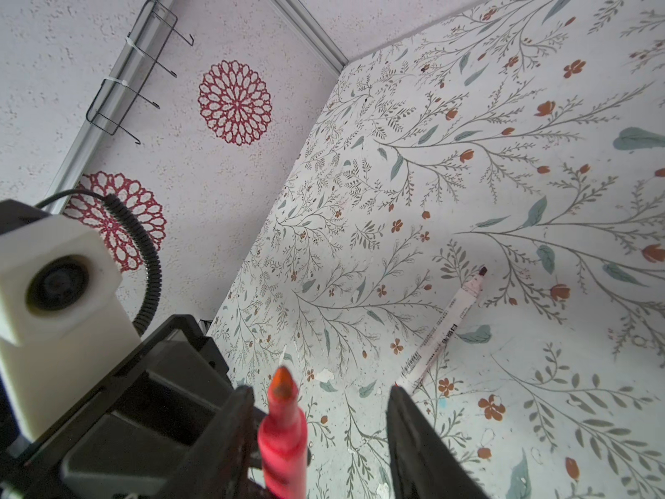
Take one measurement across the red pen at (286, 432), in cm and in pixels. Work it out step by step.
Actual span ≈ 1.4 cm
Edge pixels: (258, 432), (307, 432)
Apparent span = 307 − 258 = 49 px
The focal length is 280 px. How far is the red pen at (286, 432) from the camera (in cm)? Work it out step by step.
Distance = focal length × actual span / apparent span = 280 × 1.4 / 49 = 8.0 cm
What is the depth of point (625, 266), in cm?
18.4
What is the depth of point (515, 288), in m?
0.23
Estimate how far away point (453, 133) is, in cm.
33.8
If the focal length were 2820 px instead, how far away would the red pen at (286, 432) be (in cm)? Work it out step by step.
Distance = focal length × actual span / apparent span = 2820 × 1.4 / 49 = 80.6 cm
